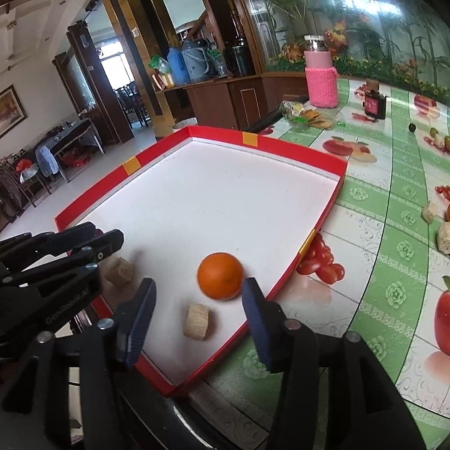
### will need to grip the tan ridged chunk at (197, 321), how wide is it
around 1.6 centimetres

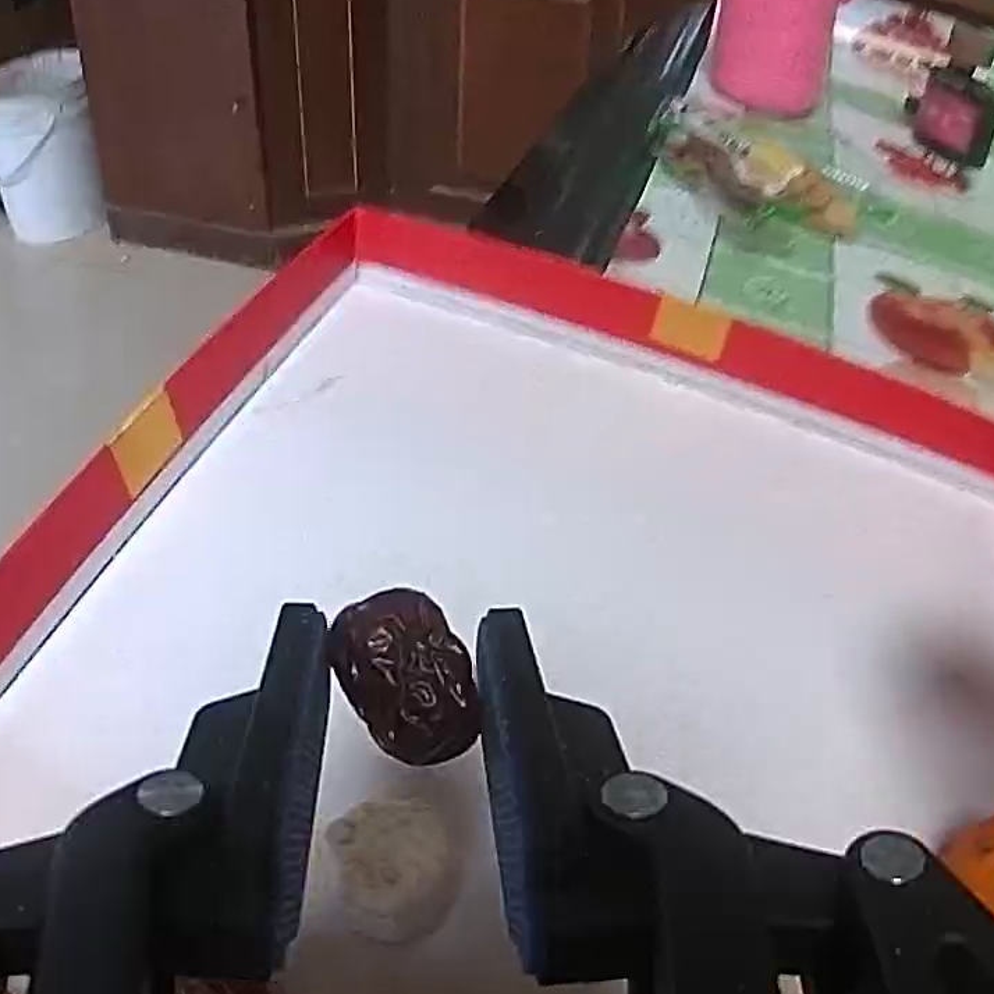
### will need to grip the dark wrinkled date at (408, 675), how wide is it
around 1.8 centimetres

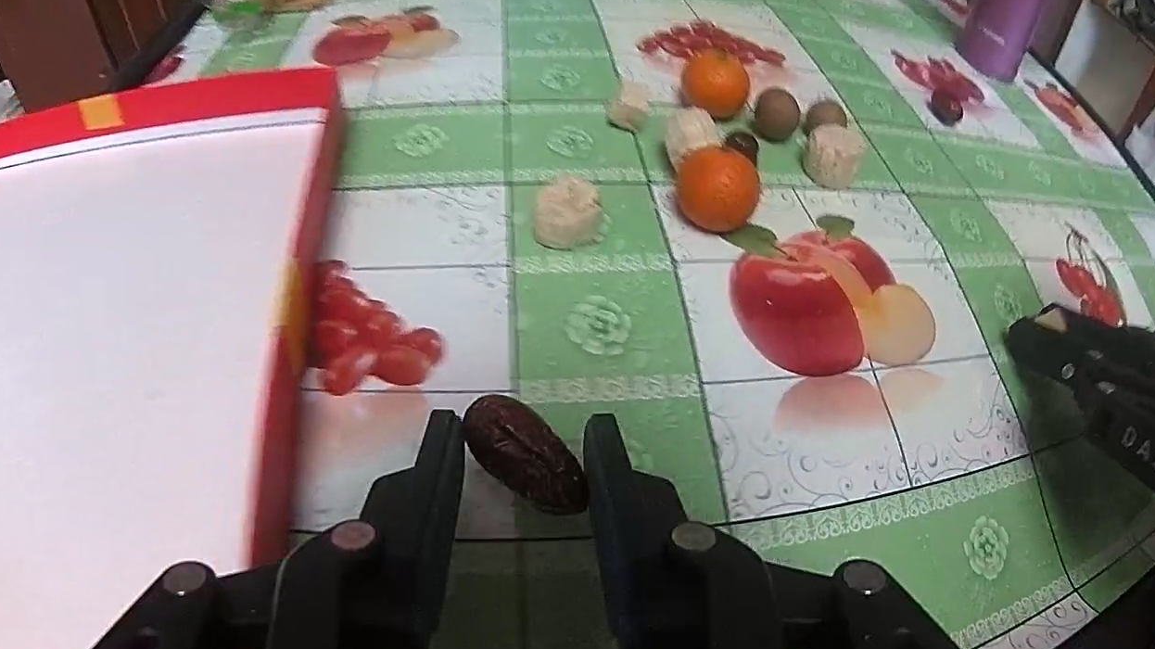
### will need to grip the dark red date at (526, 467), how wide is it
around 1.8 centimetres

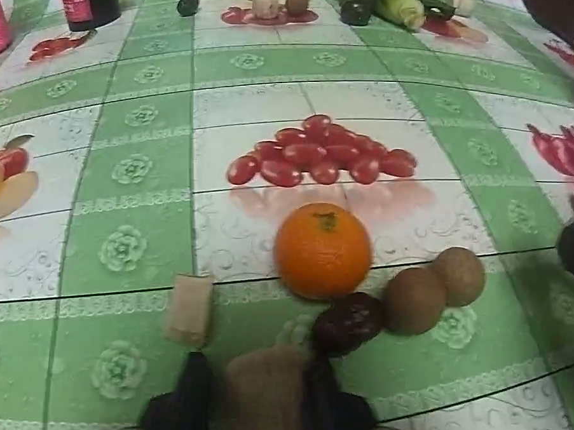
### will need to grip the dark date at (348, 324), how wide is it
around 1.7 centimetres

